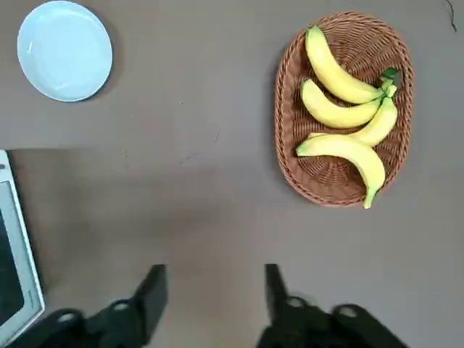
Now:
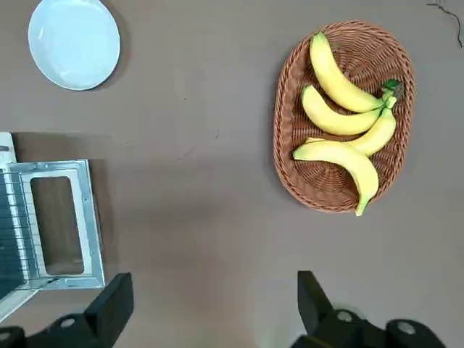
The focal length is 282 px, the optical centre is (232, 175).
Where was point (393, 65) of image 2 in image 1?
[390, 54]
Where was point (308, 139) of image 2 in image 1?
[310, 134]
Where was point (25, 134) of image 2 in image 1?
[21, 150]
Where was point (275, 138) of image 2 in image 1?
[277, 136]
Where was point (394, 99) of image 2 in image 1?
[394, 88]
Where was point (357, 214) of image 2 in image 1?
[366, 206]
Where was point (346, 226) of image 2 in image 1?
[355, 220]
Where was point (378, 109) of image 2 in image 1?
[378, 99]
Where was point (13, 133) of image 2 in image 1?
[8, 150]
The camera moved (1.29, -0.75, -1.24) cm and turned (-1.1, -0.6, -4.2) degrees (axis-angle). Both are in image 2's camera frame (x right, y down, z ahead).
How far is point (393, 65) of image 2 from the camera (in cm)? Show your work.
Match in image 1: (390, 54)
Lens distortion: small
With the camera's turn undone = (390, 54) rotated by (1.1, 0.6, 4.2) degrees = (404, 59)
Disparity in x = 404 − 393 = 11 px
Pixels from centre = 404 − 232 = 172 px
Depth = (focal length × move right − pixels from centre × move ahead) / disparity = (282 × 1.29 − 172 × (-1.24)) / 11 = (363.78 − (-213.28)) / 11 = 577.06 / 11 = 52.5 cm
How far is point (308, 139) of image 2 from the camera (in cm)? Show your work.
Match in image 1: (310, 134)
Lens distortion: small
With the camera's turn undone = (310, 134) rotated by (1.1, 0.6, 4.2) degrees = (316, 134)
Disparity in x = 316 − 308 = 8 px, too small to triangulate
Depth ≈ 55.4 cm
